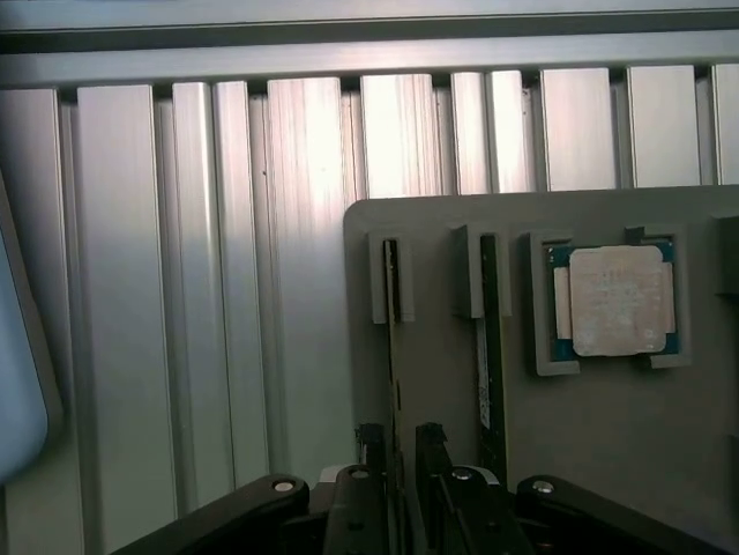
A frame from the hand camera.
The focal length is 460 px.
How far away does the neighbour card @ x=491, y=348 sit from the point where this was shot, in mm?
170 mm, roughly.
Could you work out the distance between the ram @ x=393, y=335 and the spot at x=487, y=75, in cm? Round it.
~12 cm
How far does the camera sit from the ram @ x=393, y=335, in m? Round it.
0.17 m, roughly.
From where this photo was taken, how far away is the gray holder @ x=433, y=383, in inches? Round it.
The gray holder @ x=433, y=383 sits about 7 in away.
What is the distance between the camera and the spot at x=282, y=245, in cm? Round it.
About 19 cm.
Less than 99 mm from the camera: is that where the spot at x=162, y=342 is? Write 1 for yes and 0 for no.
0
